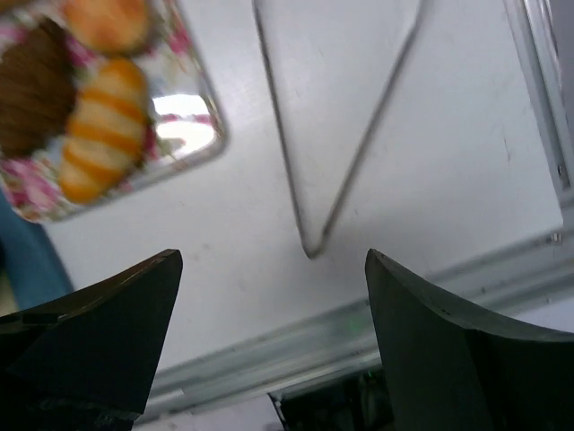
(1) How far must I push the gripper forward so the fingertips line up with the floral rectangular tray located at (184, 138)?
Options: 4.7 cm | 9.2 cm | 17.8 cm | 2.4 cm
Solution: 17.8 cm
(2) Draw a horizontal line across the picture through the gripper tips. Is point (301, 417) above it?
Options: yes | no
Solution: no
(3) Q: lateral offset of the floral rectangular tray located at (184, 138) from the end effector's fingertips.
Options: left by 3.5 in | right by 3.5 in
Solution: left by 3.5 in
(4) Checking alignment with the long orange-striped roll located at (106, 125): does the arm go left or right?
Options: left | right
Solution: left
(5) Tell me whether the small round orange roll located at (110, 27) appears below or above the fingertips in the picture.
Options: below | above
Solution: above
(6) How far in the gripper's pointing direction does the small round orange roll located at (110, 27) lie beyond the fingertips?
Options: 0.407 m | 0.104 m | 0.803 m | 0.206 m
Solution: 0.206 m
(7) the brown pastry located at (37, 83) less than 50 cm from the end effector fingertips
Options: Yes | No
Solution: Yes
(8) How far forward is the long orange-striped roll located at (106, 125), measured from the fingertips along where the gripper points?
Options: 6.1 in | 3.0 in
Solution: 6.1 in
